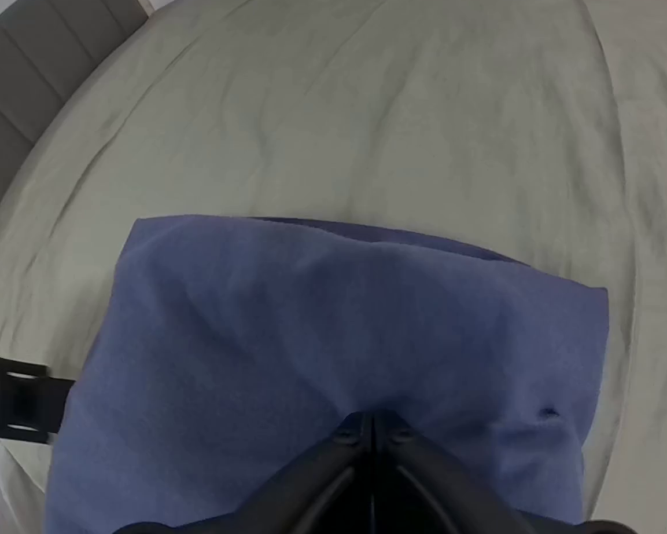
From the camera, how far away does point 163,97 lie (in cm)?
31.0

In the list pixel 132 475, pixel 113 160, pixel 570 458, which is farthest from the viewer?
pixel 113 160

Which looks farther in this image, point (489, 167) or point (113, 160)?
point (113, 160)

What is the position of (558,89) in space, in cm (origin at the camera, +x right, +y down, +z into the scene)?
(14.7, -12.3, 16.5)

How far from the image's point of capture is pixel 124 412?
13.7 cm

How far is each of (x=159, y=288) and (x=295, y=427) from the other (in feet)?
0.297

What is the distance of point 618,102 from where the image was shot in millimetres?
148

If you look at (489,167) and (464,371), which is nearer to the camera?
(464,371)

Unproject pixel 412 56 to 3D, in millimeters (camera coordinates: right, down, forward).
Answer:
(56, -162, 215)

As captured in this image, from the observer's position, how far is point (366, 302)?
120mm

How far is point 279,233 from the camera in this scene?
0.444 ft

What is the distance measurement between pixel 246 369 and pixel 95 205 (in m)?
0.243

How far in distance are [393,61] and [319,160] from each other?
0.111m

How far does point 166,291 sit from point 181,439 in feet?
0.228

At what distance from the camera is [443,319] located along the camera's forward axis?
11.1cm

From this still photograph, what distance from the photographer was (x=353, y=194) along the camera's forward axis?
168 millimetres

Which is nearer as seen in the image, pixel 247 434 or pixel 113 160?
pixel 247 434

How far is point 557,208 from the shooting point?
0.433 feet

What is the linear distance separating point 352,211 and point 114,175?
9.86 inches

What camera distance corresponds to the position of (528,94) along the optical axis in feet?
0.553

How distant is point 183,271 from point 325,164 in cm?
9.7

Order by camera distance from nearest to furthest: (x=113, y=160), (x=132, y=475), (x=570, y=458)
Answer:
(x=570, y=458), (x=132, y=475), (x=113, y=160)

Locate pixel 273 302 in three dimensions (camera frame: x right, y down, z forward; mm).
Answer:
(-24, 14, 128)
